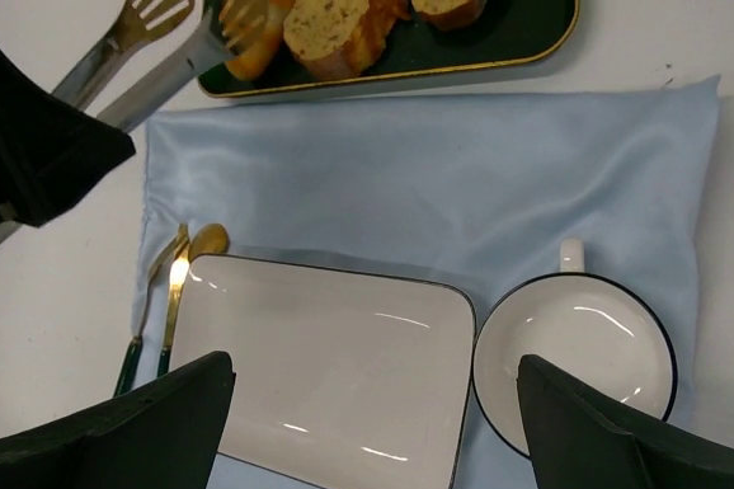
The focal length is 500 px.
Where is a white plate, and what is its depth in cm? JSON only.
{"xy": [353, 361], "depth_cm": 35.5}
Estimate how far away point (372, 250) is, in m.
0.370
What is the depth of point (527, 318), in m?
0.294
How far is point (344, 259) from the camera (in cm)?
38.0
